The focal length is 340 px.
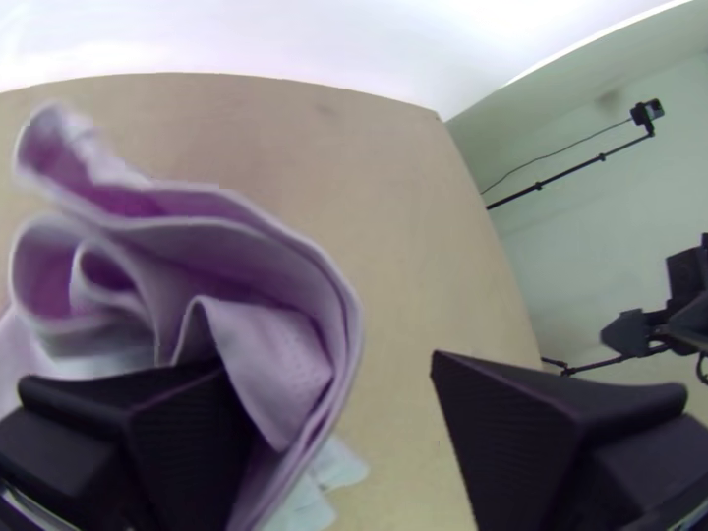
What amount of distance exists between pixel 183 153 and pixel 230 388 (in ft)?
0.656

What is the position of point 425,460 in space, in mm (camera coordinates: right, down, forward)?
(69, 189, 285)

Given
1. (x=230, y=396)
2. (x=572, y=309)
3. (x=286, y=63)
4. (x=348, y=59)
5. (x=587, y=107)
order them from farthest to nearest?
(x=572, y=309) > (x=587, y=107) > (x=348, y=59) > (x=286, y=63) > (x=230, y=396)

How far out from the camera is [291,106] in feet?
1.011

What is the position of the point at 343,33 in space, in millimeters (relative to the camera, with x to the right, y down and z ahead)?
(-12, -263, 320)

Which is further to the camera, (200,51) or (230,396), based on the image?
(200,51)

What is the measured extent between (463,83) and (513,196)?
0.857 meters

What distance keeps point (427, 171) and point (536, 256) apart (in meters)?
1.448

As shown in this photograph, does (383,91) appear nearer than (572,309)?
Yes

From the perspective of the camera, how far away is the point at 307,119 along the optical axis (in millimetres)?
318

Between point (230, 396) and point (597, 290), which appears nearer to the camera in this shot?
point (230, 396)

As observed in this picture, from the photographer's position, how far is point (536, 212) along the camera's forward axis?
155.7 centimetres

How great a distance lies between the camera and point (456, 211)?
0.479m

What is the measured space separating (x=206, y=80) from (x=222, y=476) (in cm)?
29.5

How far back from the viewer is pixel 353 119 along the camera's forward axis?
1.226 ft

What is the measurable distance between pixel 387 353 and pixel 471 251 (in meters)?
0.247

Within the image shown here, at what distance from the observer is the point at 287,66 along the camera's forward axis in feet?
1.088

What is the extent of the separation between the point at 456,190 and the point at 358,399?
37.0 centimetres

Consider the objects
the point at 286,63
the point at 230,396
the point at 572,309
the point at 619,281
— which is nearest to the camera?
the point at 230,396

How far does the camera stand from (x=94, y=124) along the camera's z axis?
0.169 m

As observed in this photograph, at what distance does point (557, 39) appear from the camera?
489 millimetres

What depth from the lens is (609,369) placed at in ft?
4.703

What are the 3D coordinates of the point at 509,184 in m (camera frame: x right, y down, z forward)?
(0.749, -0.393, 1.485)
